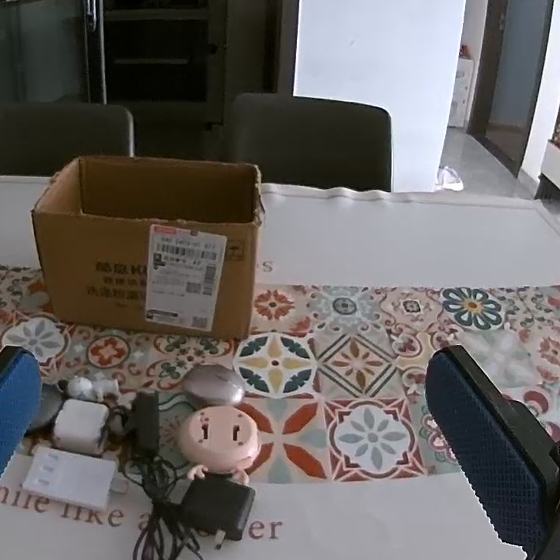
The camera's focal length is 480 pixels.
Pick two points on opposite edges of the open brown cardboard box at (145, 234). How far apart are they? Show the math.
Real span ≈ 20.9 cm
Edge pixels: (138, 329), (151, 158)
Span in pixels = √((151 - 138)² + (329 - 158)²) = 171 px
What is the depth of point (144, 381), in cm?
46.4
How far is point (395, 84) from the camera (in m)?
1.591
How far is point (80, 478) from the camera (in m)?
0.340
